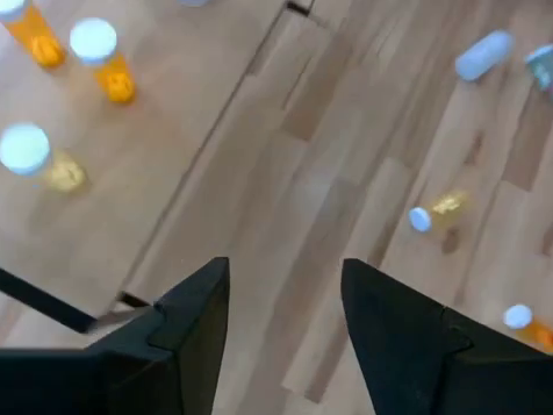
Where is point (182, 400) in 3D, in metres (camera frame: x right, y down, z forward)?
(-0.015, 0.030, 0.057)

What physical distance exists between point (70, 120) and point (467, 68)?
0.446 meters

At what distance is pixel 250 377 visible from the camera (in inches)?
14.84

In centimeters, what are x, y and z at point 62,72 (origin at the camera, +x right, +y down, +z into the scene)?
(-15.6, -9.8, 26.5)

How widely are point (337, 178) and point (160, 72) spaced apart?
232mm

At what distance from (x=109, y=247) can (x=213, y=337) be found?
194 millimetres

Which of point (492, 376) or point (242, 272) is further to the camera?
point (242, 272)

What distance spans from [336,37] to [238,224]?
26.5 centimetres

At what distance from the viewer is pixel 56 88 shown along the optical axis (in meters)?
0.262

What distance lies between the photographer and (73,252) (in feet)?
0.793

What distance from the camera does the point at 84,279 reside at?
9.41 inches

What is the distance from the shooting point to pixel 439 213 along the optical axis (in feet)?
1.446

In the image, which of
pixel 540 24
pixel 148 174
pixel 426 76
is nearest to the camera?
pixel 148 174

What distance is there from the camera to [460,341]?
6.4 cm

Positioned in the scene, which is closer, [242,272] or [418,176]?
[242,272]

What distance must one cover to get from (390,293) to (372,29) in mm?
476

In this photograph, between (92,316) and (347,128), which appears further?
(347,128)

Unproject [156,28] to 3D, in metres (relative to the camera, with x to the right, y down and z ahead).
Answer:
(-0.091, -0.135, 0.280)

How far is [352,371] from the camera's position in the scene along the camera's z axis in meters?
0.392

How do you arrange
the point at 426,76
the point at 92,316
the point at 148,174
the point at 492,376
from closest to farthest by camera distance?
the point at 492,376, the point at 92,316, the point at 148,174, the point at 426,76

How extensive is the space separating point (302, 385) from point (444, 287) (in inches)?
7.42

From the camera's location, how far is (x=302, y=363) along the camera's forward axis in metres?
0.387

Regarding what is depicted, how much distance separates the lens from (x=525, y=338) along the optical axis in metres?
0.422
